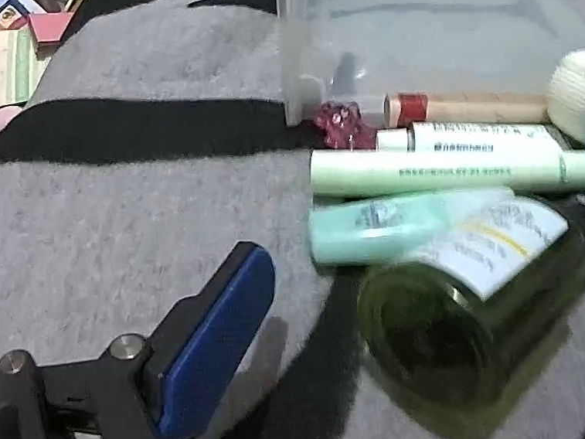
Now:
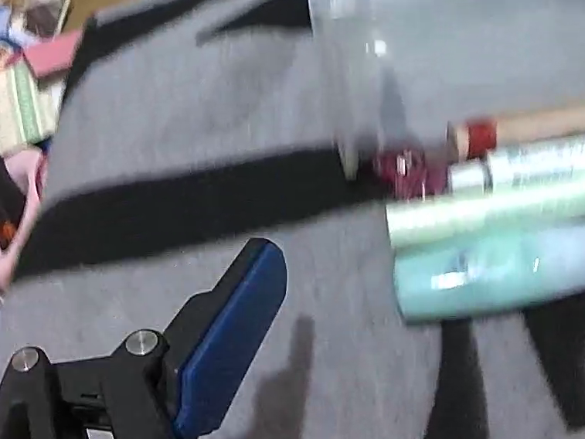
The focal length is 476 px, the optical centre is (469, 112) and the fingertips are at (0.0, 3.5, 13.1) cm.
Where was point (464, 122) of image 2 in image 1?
[399, 93]
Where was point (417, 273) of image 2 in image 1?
[332, 221]
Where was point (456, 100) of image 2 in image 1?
[400, 75]
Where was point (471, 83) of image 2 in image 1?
[416, 63]
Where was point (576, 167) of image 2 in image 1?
[496, 143]
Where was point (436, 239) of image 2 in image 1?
[352, 185]
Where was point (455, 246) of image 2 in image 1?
[369, 199]
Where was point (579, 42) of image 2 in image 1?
[526, 46]
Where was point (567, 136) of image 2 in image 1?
[496, 123]
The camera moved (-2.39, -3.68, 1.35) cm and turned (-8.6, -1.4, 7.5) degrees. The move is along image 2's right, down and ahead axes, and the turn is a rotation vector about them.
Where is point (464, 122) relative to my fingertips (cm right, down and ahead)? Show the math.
In image 1: (399, 93)
Lens distortion: small
With the camera's turn undone = (399, 93) rotated by (8.6, 1.4, -7.5) degrees = (403, 30)
Parallax in y = 30 - 122 = -92 px
Pixels from centre = 30 - 112 = -82 px
Depth = (focal length * move down - pixels from centre * move ahead) / parallax = (476 * (-3.68) - (-82) * 1.35) / (-92) = (-1751.68 - (-110.7)) / (-92) = -1640.98 / (-92) = 17.8 cm
Right of the camera = (x - centre x) * depth / focal length = (464 - 469) * 17.8 / 476 = -0.2 cm
Down from the camera = (y - centre y) * depth / focal length = (122 - 112) * 17.8 / 476 = 0.4 cm
Offset = (right, down, depth) - fingertips = (-0.2, 0.4, 17.8) - (0.0, 3.5, 13.1) = (-0.2, -3.1, 4.7) cm
Between the fingers? no
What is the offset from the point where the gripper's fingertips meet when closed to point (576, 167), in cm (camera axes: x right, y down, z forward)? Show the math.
In image 1: (496, 143)
Lens distortion: small
With the camera's turn undone = (496, 143) rotated by (8.6, 1.4, -7.5) degrees = (507, 67)
Parallax in y = 67 - 167 = -100 px
Pixels from centre = 67 - 112 = -45 px
Depth = (focal length * move down - pixels from centre * move ahead) / parallax = (476 * (-3.68) - (-45) * 1.35) / (-100) = (-1751.68 - (-60.75)) / (-100) = -1690.93 / (-100) = 16.9 cm
Right of the camera = (x - centre x) * depth / focal length = (576 - 469) * 16.9 / 476 = 3.8 cm
Down from the camera = (y - centre y) * depth / focal length = (167 - 112) * 16.9 / 476 = 2.0 cm
Offset = (right, down, depth) - fingertips = (3.8, 2.0, 16.9) - (0.0, 3.5, 13.1) = (3.8, -1.5, 3.8) cm
Between the fingers? no
